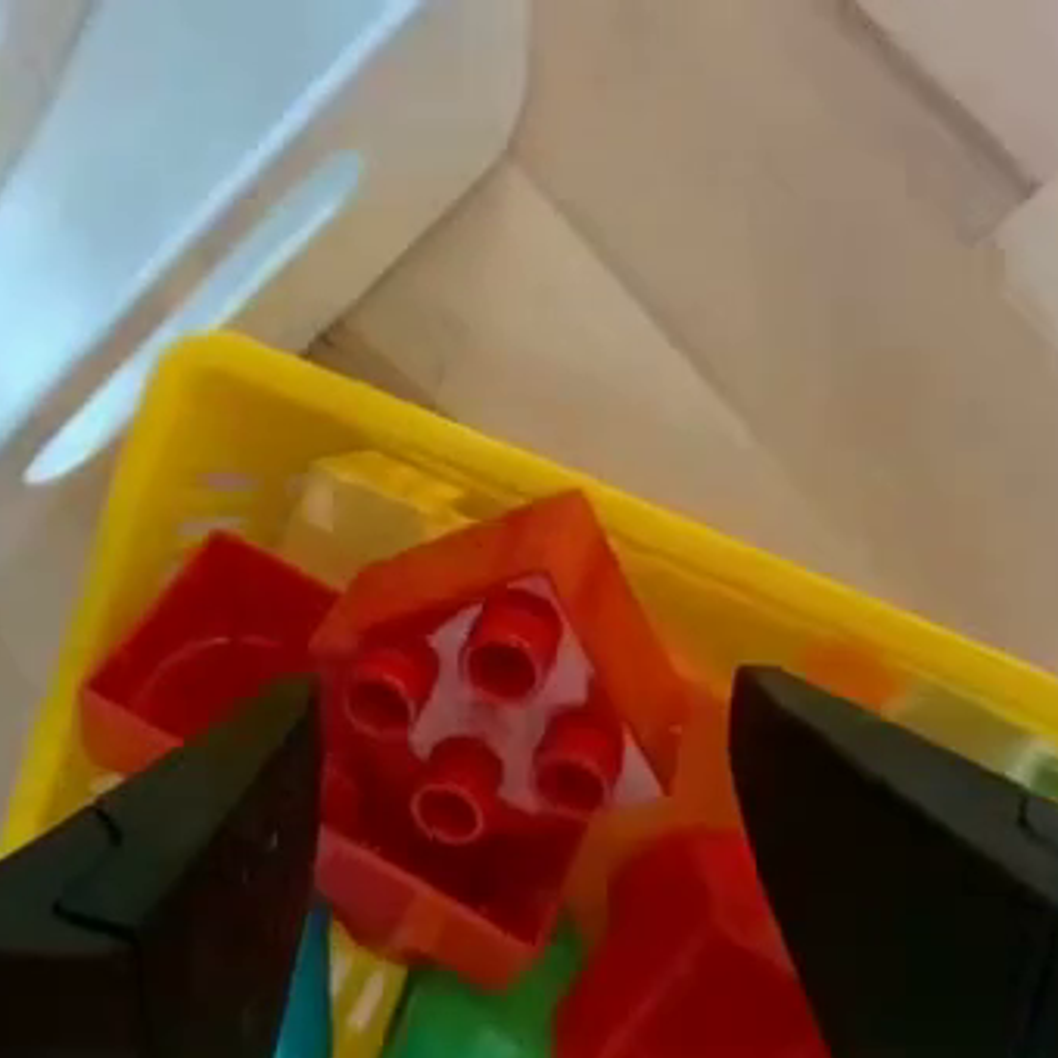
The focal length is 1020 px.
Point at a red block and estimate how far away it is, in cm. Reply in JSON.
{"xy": [219, 639], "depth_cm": 12.7}
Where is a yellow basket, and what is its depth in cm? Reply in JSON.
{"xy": [247, 415], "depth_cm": 13.1}
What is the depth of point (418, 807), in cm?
11.1
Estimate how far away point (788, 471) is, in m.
0.17
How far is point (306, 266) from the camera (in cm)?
13.9
